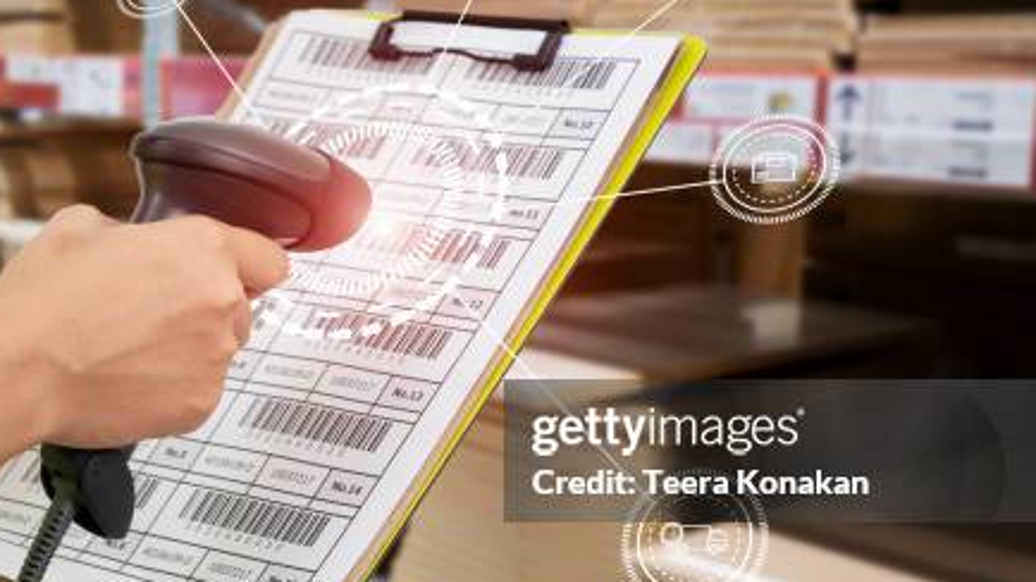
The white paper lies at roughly 32.0 inches from the camera.
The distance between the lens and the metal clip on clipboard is 33.2 inches.
